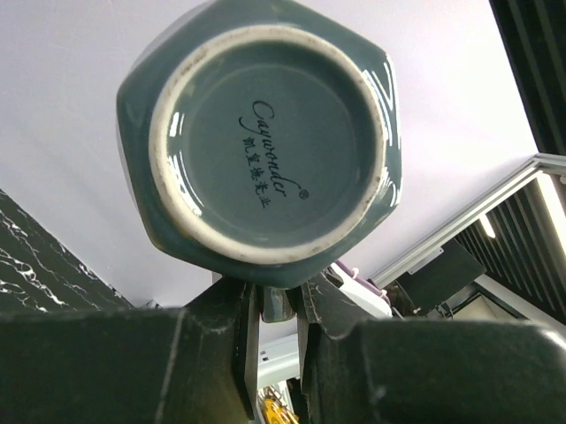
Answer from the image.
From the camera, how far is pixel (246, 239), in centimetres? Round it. 8 cm.
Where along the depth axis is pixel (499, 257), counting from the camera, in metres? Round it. Around 3.80 m.
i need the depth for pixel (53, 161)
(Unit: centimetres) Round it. About 63 cm.
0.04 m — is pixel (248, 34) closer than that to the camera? Nope
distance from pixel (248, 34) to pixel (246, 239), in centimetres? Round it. Roughly 4 cm in a straight line.
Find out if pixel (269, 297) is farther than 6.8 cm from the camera Yep
